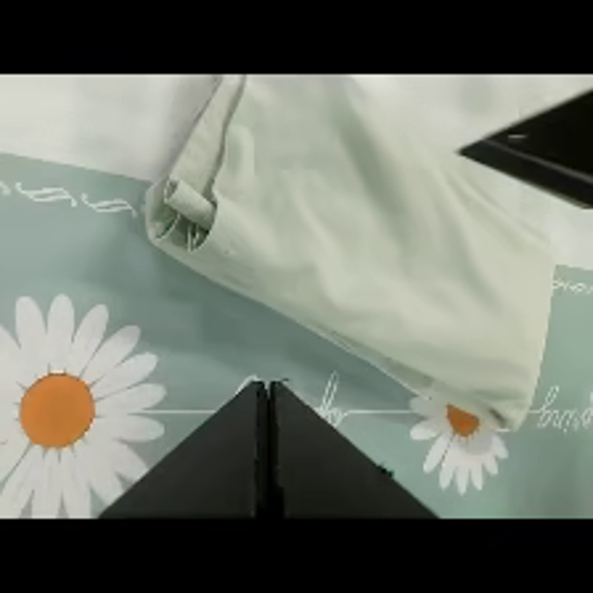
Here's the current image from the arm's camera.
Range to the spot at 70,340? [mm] 335 mm.
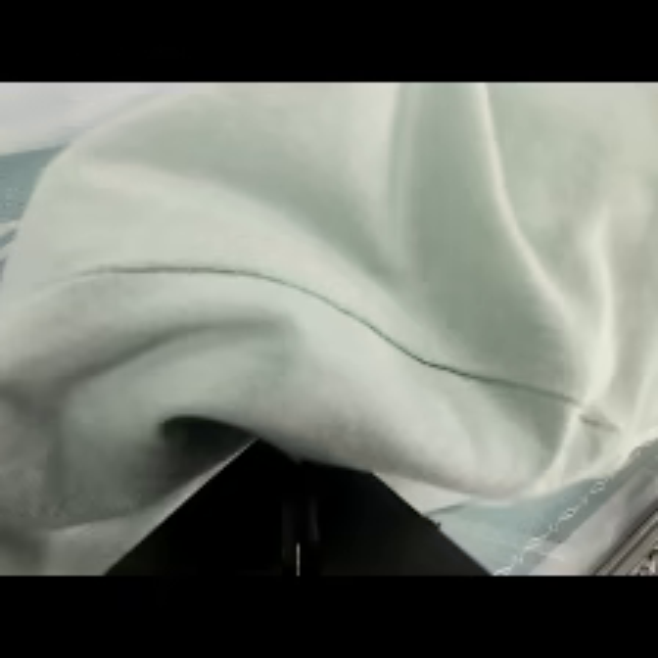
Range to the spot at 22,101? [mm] 153 mm.
